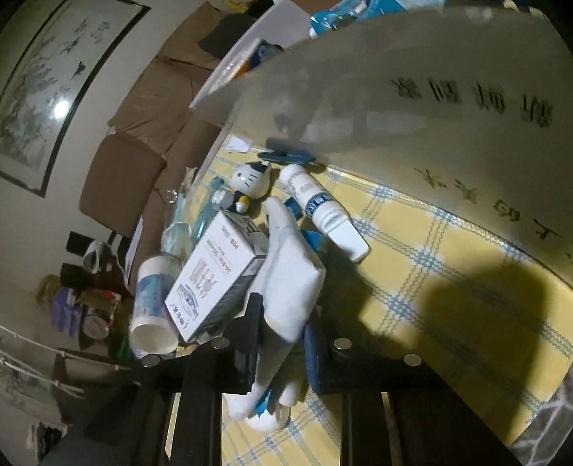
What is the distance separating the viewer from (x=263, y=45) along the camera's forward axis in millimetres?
169

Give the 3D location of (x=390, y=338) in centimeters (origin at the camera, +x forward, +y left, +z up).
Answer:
(10.6, -5.6, -5.6)

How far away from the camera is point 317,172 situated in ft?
0.639

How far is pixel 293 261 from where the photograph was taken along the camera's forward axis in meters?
0.096

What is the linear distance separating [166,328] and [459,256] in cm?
25.4

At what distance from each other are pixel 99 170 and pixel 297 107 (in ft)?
5.335

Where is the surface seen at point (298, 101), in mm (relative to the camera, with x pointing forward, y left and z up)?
(90, -6, 58)

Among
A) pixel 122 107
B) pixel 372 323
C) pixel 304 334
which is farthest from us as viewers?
pixel 122 107

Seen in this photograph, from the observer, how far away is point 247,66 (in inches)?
6.66

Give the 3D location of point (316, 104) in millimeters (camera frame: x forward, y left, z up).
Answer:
(83, -13, 53)

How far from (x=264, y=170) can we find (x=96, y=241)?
134.8 cm

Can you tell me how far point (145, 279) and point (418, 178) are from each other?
0.292m

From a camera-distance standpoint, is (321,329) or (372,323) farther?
(372,323)

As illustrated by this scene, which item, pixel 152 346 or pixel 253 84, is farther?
pixel 152 346

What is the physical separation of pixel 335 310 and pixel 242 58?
23.5cm

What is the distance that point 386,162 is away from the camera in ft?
0.343

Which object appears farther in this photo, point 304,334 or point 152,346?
point 152,346

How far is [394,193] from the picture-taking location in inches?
5.33

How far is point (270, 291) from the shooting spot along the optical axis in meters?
0.102

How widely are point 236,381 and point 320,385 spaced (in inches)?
1.09

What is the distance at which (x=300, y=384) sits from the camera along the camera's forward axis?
0.120m

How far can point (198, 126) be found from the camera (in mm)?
864

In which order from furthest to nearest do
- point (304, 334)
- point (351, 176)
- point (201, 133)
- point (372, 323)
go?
point (201, 133)
point (351, 176)
point (372, 323)
point (304, 334)
